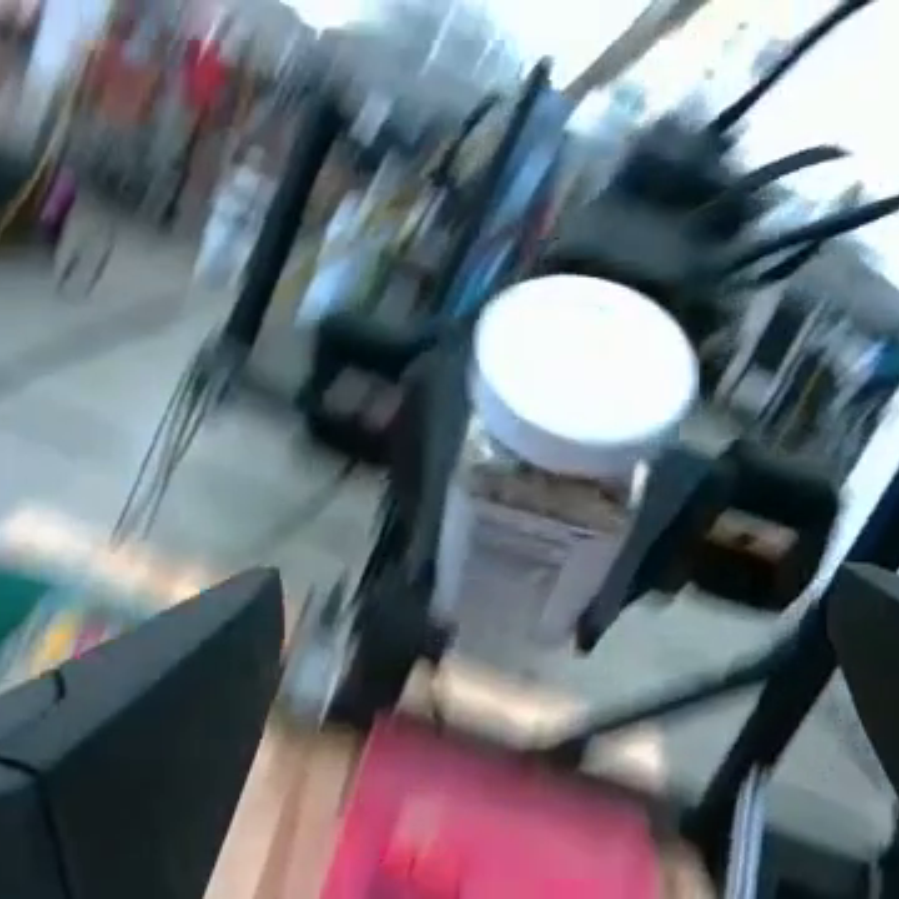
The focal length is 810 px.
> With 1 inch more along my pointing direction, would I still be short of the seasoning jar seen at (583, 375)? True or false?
True.
